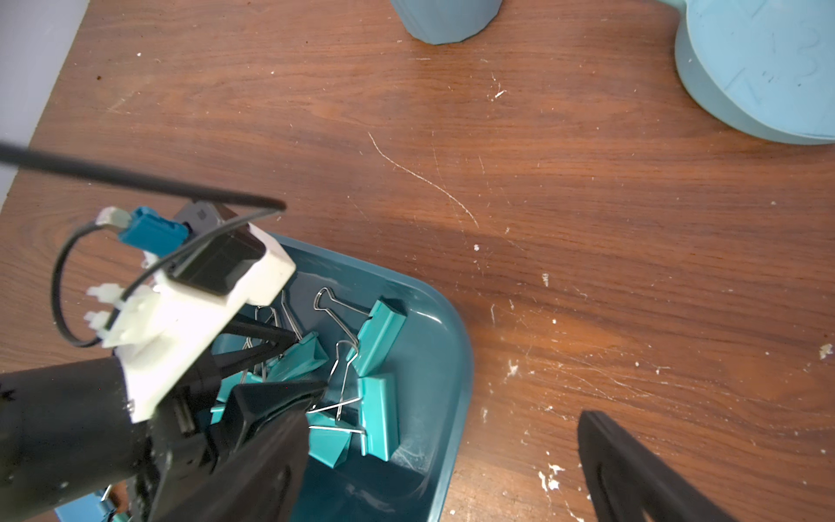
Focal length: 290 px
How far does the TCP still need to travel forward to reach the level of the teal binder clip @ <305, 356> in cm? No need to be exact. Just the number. 12
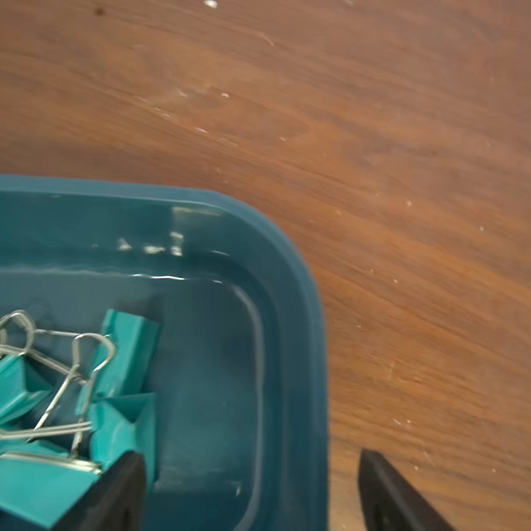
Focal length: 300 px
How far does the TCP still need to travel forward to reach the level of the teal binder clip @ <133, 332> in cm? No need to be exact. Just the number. 6
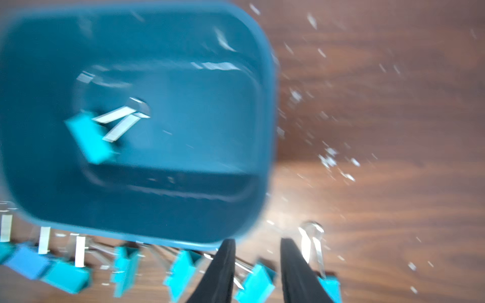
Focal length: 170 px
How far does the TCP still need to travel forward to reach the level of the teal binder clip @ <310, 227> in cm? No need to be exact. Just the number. 7
